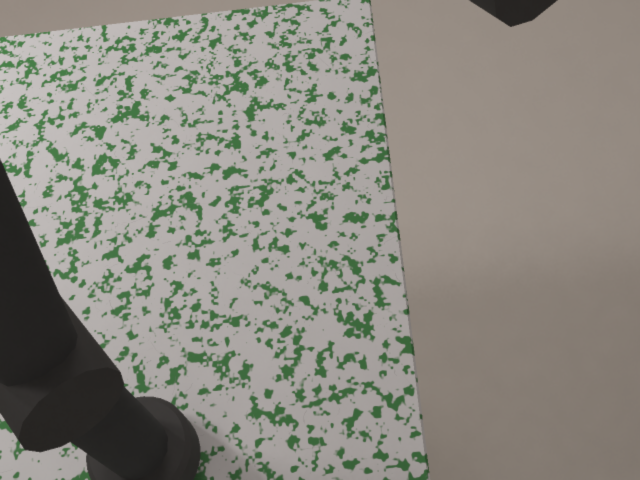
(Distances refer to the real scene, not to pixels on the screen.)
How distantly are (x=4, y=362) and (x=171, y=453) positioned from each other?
215 millimetres

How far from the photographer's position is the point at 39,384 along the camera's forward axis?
1.205ft

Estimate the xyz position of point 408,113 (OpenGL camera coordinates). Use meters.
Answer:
(0.214, 0.306, -1.825)

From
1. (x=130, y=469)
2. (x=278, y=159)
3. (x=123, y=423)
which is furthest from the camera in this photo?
(x=278, y=159)

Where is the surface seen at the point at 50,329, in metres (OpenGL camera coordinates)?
(-0.126, -0.042, -0.352)

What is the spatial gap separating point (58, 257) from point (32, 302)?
36.1 cm

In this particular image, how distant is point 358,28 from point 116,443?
0.492 m

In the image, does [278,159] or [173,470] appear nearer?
[173,470]

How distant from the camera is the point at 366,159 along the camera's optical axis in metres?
0.694

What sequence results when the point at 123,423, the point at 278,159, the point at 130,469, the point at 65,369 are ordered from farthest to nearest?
1. the point at 278,159
2. the point at 130,469
3. the point at 123,423
4. the point at 65,369

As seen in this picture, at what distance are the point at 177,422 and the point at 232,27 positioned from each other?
434 millimetres

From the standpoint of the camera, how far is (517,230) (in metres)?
1.635

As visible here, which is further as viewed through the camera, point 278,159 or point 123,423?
point 278,159

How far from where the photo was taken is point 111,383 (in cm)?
39.9

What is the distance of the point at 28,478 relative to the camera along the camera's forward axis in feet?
1.893

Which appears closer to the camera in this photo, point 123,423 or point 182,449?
point 123,423

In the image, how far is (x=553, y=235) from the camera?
1.620 m

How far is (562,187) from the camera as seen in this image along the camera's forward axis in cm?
167.8

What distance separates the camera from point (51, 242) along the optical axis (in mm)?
683

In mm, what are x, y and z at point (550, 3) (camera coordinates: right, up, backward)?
(79, 81, -258)

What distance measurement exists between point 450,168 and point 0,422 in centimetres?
129.8

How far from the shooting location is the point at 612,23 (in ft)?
6.242

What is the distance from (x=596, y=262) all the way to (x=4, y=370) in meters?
1.421
